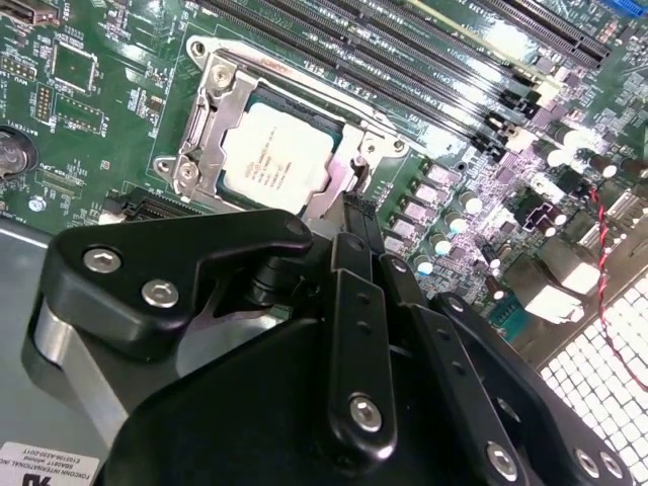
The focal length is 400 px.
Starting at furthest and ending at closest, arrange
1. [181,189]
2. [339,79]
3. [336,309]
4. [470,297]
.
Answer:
1. [470,297]
2. [181,189]
3. [339,79]
4. [336,309]

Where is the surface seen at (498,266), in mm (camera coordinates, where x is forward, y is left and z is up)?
(216, -95, -15)

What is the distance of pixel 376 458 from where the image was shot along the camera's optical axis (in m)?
0.06

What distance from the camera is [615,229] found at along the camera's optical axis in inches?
7.39

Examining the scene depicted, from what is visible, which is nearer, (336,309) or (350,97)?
(336,309)

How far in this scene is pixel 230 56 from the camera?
0.16 meters

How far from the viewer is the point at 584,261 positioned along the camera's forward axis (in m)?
0.18

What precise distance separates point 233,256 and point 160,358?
0.096 ft

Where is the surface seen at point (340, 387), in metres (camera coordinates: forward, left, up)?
(0.067, -0.003, -0.025)

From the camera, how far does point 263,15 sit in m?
0.15

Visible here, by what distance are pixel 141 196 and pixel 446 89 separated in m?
0.15

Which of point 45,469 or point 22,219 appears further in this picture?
point 22,219

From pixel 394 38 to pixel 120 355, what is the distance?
0.483 feet

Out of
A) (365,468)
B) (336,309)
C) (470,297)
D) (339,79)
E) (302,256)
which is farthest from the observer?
(470,297)

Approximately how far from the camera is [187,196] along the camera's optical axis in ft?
0.63

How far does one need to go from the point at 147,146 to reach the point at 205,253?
0.12m

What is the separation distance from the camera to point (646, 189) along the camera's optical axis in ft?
0.59

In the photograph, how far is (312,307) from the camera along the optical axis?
10.7 centimetres

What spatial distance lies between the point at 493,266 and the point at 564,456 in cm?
13.2

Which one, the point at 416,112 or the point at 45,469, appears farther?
the point at 416,112

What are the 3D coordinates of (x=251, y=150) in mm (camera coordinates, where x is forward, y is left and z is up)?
(175, 31, 39)

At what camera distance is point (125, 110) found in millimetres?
174

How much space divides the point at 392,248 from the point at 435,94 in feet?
0.24
